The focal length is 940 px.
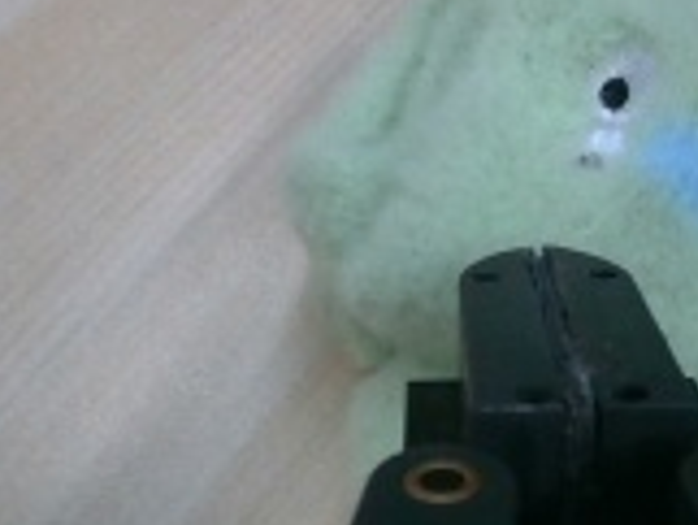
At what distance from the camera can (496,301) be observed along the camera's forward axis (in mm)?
91

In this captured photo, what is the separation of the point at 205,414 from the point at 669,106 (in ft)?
0.265

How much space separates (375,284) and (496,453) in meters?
0.048

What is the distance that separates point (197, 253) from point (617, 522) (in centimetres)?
9.6

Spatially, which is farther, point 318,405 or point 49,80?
point 49,80

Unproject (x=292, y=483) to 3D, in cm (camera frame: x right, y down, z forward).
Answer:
(-0.8, 3.3, 14.1)

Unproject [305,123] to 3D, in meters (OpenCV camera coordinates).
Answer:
(-0.007, -0.025, 0.171)

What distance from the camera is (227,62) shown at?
0.576 ft

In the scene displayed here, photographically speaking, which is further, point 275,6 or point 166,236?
point 275,6

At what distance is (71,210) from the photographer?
15.9 centimetres

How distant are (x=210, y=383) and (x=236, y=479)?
0.61 inches

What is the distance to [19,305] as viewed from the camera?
0.151 metres

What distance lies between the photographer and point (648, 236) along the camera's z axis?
10.8 centimetres

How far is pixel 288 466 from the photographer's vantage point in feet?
0.467

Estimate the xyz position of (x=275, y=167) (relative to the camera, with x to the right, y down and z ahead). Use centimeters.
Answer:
(-1.2, -1.6, 16.6)

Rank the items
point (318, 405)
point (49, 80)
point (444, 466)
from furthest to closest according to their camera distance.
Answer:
1. point (49, 80)
2. point (318, 405)
3. point (444, 466)

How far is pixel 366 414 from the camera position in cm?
14.0

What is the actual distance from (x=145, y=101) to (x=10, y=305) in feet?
0.140

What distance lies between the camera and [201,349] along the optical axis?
15.0 cm

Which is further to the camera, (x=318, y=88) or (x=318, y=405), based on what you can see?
(x=318, y=88)

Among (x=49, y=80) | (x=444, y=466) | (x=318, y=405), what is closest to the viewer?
(x=444, y=466)

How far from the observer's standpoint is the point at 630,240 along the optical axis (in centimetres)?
10.7

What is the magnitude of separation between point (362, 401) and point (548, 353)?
64 mm
